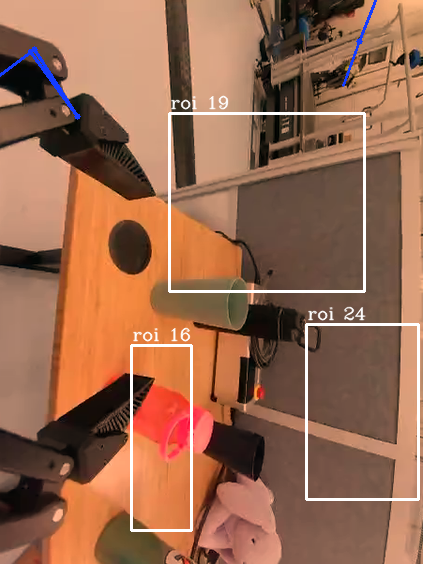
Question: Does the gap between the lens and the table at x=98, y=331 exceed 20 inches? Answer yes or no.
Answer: no

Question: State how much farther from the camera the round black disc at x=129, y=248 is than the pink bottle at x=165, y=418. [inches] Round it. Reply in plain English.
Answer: That's about 4 inches.

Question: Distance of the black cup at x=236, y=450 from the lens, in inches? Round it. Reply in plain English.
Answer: The depth is 19 inches.

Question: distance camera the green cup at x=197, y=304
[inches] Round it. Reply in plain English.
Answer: The green cup at x=197, y=304 sits about 14 inches away.

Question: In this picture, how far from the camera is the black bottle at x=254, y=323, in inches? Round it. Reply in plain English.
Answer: The depth is 19 inches.

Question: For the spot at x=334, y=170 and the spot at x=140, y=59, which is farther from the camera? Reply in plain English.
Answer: The spot at x=140, y=59 is further.

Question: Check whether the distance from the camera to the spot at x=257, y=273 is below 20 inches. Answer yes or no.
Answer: no

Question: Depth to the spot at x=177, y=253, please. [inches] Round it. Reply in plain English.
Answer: Approximately 19 inches.

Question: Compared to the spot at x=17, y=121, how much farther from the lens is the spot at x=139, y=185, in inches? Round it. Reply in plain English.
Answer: Around 3 inches, I think.

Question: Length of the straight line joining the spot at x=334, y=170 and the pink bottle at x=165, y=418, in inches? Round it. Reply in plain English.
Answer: I'd say 33 inches.

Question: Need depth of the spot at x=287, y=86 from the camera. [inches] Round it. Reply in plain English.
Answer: Roughly 105 inches from the viewpoint.

